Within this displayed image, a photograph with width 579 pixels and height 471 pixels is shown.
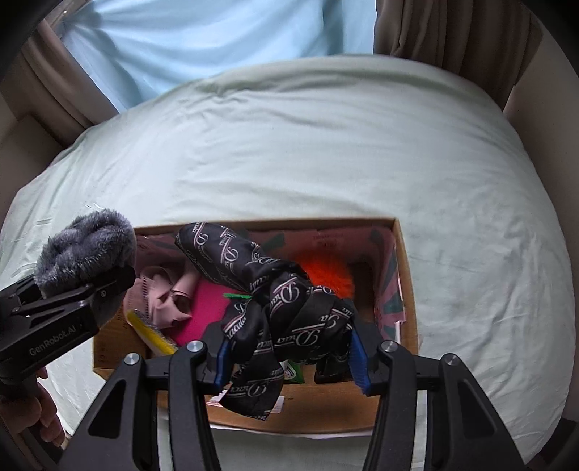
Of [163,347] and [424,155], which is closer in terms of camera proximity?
[163,347]

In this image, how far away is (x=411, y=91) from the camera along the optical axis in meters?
0.36

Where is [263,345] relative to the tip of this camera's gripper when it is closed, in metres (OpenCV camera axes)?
(-0.012, 0.006, -0.039)

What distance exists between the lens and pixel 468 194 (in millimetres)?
265

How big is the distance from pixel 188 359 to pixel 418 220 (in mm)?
297

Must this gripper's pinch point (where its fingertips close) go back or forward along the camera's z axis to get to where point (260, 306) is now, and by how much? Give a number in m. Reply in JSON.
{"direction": "back", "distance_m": 0.031}

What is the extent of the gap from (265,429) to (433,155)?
43.0 centimetres

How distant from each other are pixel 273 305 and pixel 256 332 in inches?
0.54

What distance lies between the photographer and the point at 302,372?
214 mm

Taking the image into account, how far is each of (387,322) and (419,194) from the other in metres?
0.20

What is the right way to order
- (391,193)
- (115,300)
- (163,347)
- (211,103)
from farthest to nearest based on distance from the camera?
(211,103) > (391,193) > (163,347) > (115,300)

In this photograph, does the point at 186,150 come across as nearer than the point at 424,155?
No

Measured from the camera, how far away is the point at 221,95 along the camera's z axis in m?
0.44

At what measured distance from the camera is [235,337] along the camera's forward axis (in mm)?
88

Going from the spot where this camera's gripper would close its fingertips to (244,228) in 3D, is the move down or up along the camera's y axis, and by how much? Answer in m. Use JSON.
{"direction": "up", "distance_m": 0.054}

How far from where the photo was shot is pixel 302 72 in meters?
0.40

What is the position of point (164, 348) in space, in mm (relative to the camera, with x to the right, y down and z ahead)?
(-106, 85, 154)

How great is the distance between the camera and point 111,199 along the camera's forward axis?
0.37 meters

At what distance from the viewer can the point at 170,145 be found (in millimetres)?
400

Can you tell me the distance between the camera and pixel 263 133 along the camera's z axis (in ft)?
1.19

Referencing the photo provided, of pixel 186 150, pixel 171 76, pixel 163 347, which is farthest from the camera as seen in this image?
pixel 171 76

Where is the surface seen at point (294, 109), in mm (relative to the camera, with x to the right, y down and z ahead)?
(10, -271, 378)

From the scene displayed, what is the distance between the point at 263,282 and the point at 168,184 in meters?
0.35

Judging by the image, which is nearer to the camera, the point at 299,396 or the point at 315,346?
the point at 315,346

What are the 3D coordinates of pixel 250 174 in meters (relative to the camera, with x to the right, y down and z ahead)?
(-0.060, -0.113, 0.328)

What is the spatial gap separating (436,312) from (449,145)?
307mm

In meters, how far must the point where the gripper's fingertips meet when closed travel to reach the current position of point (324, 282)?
0.07
